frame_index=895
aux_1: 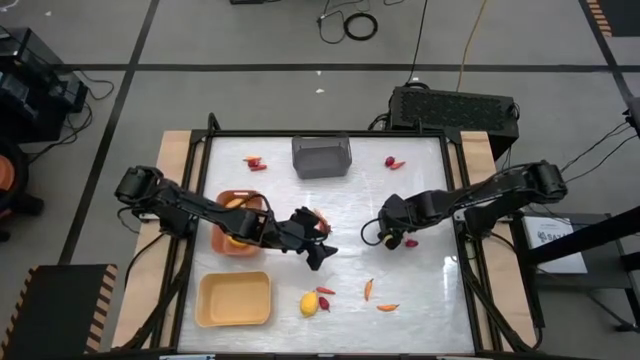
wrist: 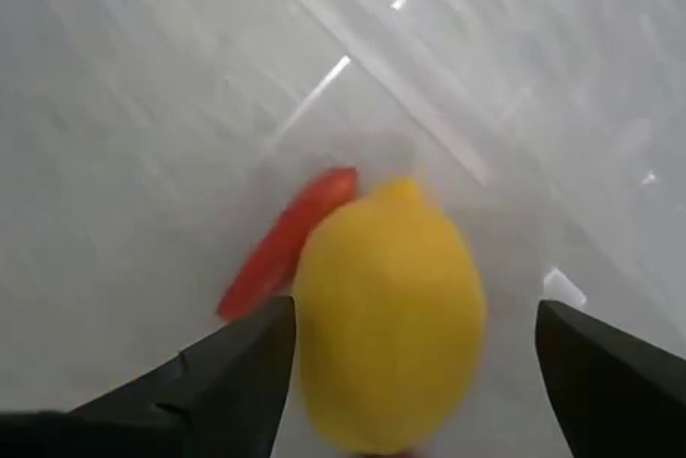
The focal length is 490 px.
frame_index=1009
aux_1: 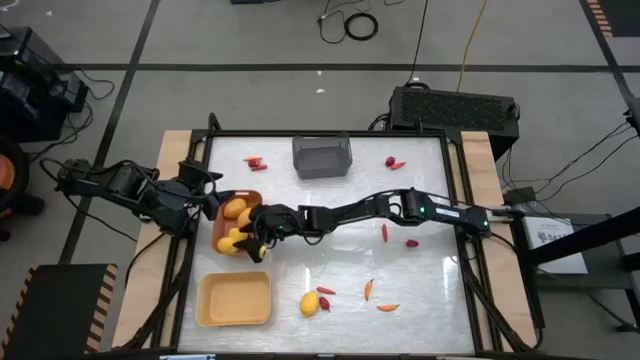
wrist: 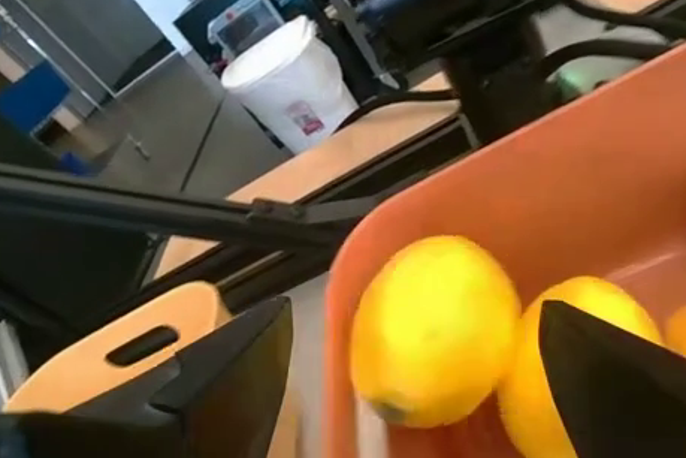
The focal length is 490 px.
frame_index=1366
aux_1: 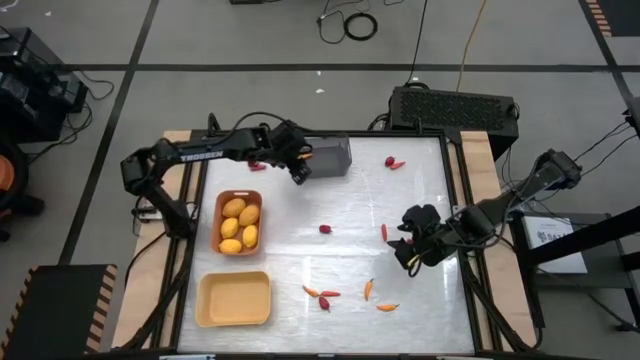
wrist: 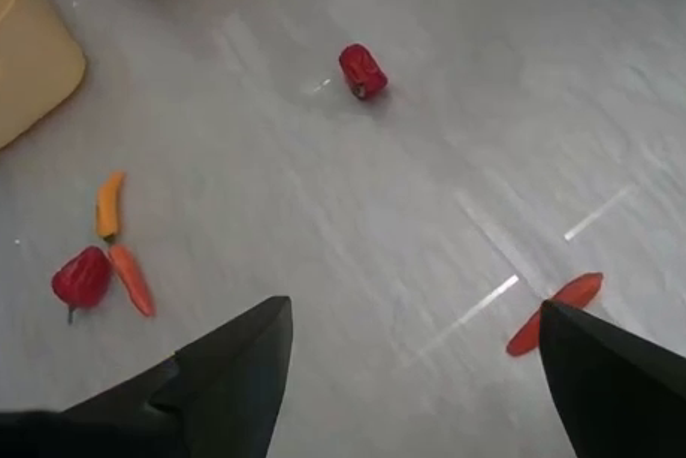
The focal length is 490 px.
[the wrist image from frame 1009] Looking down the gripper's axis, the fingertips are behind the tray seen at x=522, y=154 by 7.6 cm.
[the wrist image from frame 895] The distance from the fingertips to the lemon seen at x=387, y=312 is 0.8 cm.
